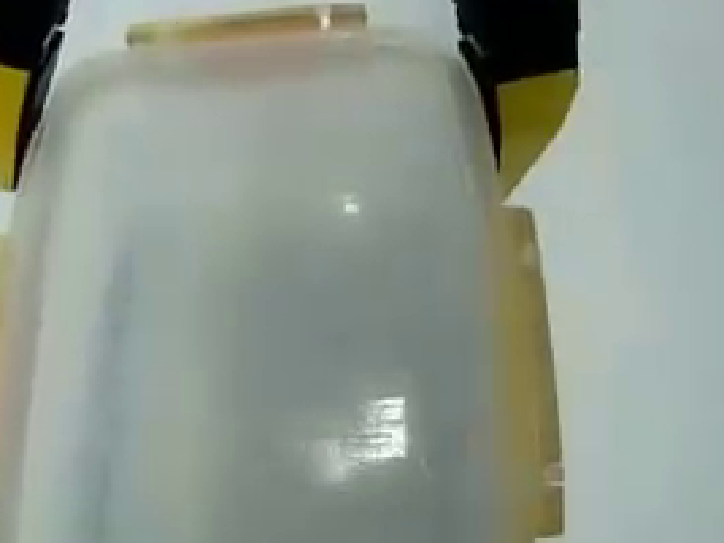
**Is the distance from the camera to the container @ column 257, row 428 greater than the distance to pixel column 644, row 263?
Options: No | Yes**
No

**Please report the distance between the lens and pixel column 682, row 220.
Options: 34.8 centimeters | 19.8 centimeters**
19.8 centimeters

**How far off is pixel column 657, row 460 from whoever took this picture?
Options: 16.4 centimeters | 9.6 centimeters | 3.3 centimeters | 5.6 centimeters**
16.4 centimeters

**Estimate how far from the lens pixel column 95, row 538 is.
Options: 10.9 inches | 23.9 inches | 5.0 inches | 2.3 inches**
5.0 inches

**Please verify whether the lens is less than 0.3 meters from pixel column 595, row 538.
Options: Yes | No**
Yes

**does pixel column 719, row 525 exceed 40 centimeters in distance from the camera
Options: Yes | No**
No

